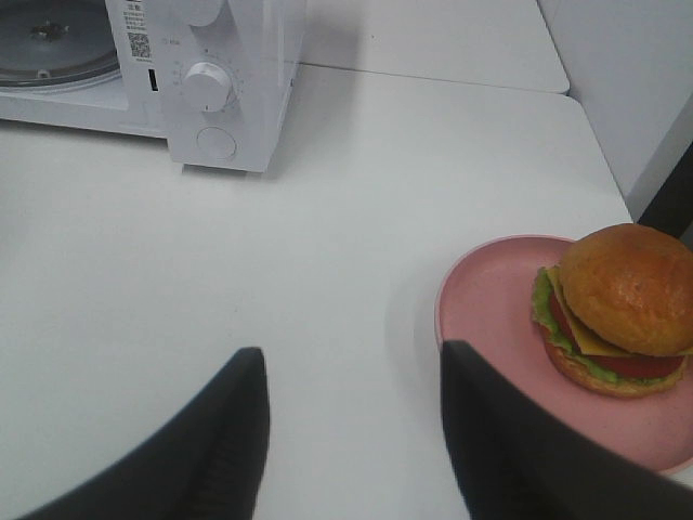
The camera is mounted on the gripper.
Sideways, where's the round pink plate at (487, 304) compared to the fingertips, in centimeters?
12.1 cm to the right, more or less.
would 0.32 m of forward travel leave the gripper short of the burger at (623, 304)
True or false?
False.
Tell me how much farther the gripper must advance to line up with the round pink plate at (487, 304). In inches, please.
Something like 11.5 in.
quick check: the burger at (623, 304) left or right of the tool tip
Right for the burger at (623, 304).
